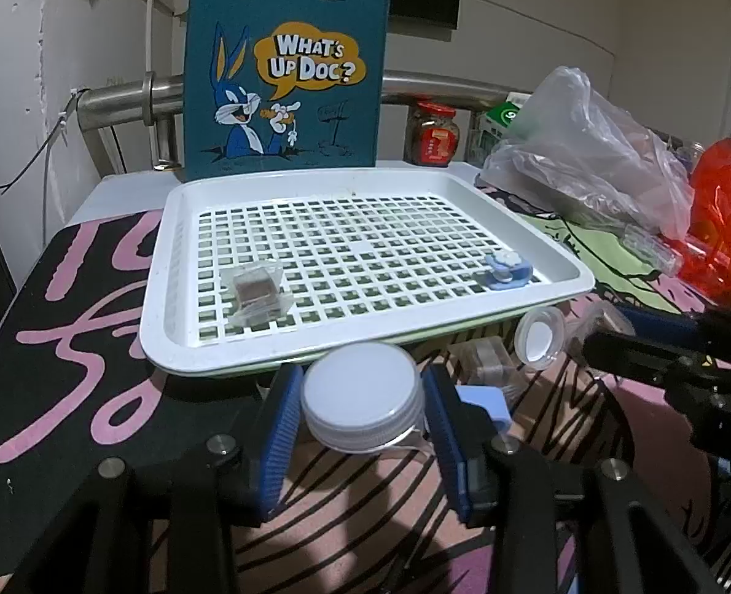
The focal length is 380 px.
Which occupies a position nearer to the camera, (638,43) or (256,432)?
(256,432)

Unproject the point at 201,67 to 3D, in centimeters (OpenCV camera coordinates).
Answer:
(-19.2, -26.5, 35.1)

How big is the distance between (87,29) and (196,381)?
0.56 m

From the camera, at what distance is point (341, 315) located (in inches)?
9.18

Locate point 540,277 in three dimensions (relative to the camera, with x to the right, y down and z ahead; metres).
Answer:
(0.149, -0.015, 0.297)

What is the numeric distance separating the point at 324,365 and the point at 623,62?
2.88 m

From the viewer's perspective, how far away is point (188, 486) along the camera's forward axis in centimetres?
6.3

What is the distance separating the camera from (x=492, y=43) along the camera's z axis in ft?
5.05

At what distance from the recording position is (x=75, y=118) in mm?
362

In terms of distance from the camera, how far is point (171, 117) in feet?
1.47

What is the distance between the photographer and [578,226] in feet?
1.42

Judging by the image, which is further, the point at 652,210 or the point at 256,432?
the point at 652,210

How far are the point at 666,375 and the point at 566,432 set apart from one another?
85mm

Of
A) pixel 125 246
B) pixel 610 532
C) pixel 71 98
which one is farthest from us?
pixel 71 98

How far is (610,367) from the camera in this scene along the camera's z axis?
0.14 m

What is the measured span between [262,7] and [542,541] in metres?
0.51

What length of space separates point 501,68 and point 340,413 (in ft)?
6.88

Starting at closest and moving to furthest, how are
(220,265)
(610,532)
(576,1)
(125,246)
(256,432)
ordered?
(610,532), (256,432), (220,265), (125,246), (576,1)

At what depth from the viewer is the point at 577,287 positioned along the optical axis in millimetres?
244

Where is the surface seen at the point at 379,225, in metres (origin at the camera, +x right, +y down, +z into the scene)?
(0.013, -0.065, 0.343)

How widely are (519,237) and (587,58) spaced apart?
2.39 metres

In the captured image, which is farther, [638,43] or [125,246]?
[638,43]

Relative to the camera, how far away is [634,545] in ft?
0.14
